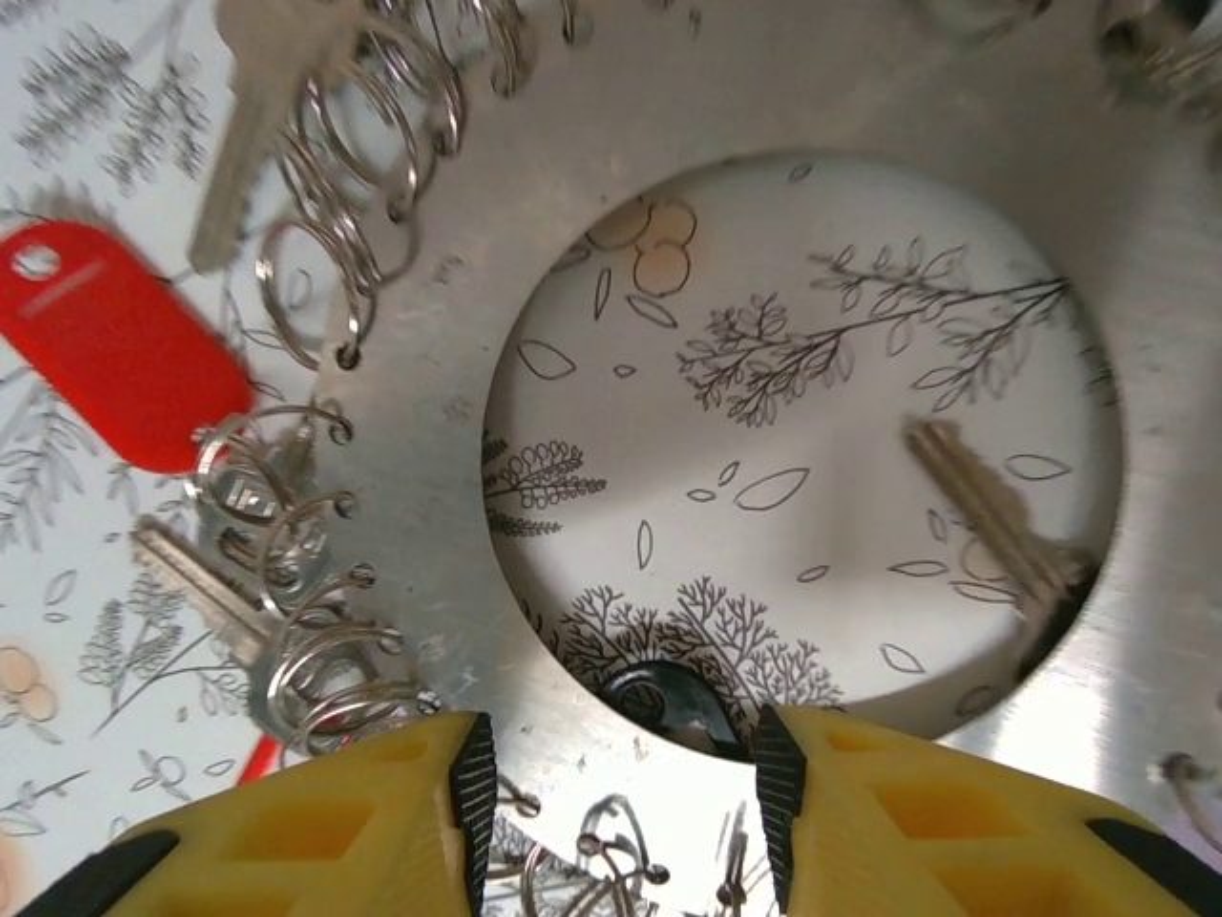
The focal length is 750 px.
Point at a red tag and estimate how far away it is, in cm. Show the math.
Location: (115, 344)
Endpoints: (12, 233), (201, 428)
Apparent size = sqrt((201 - 12)**2 + (428 - 233)**2) = 272 px
Real size ~ 4.4 cm
Distance = focal length * real size / apparent size = 750 * 4.4 / 272 = 12.1 cm
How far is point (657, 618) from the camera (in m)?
0.12
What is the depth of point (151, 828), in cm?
6.6
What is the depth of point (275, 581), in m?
0.13
